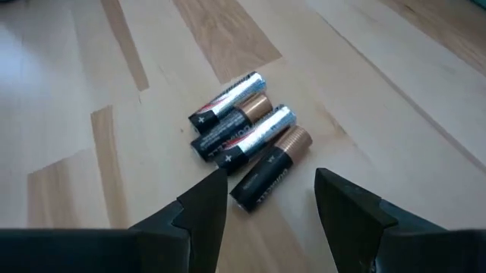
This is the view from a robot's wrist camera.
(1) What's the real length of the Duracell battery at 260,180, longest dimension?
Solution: Maybe 2 in.
